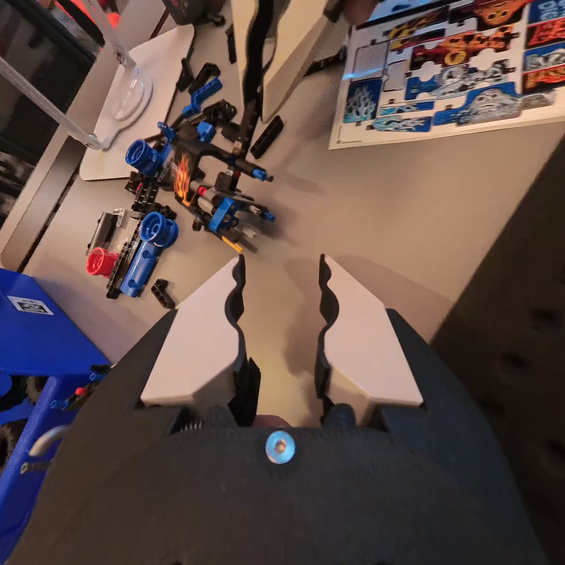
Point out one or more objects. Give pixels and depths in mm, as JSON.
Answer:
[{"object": "sticker sheet", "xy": [458, 76], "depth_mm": 156}]

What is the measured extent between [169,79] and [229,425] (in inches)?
16.18

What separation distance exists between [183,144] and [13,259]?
0.459 metres

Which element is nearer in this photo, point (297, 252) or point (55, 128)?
point (297, 252)

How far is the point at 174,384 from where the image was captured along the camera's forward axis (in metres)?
0.065

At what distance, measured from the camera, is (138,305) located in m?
0.238

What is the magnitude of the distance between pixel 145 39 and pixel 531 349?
1.920ft

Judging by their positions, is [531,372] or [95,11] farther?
[95,11]

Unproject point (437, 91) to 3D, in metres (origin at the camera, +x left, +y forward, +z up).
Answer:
(-0.104, 0.159, 0.129)

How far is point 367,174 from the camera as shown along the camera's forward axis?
16.7cm

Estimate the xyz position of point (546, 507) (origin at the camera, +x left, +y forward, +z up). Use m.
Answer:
(-0.096, 0.086, -0.082)

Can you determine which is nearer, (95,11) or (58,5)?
(95,11)

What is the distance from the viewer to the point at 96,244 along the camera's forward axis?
0.282 metres

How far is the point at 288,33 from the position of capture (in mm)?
125

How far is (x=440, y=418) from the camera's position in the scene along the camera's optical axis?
5.8 cm

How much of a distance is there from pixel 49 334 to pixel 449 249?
0.337m

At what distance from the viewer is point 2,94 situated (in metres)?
0.884

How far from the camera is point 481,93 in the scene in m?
0.147
